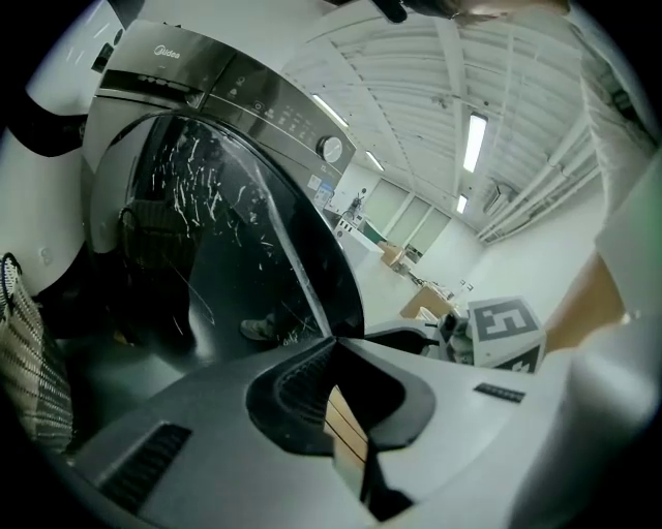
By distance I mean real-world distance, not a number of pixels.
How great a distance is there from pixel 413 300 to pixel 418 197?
12.281 feet

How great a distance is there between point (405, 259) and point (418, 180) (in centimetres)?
239.2

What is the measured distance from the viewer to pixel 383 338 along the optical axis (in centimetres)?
17.5

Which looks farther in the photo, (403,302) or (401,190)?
(401,190)

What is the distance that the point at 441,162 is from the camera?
248.6cm

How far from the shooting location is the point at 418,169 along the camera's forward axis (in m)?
3.376

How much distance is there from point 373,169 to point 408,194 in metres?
1.445

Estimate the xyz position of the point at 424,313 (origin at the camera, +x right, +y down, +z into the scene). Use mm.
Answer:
(1172, 651, 1749)

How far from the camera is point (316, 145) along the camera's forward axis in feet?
1.037

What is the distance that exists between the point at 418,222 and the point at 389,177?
1.844m

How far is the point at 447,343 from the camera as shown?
0.412ft

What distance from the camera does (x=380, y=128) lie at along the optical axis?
9.035ft

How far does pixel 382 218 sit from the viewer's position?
16.656 ft

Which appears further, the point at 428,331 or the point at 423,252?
the point at 423,252

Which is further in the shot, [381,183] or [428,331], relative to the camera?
[381,183]

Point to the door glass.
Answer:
(228, 226)

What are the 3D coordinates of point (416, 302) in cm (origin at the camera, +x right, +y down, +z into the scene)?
(129.6, 61.5, 218.3)

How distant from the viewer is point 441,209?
405.0cm
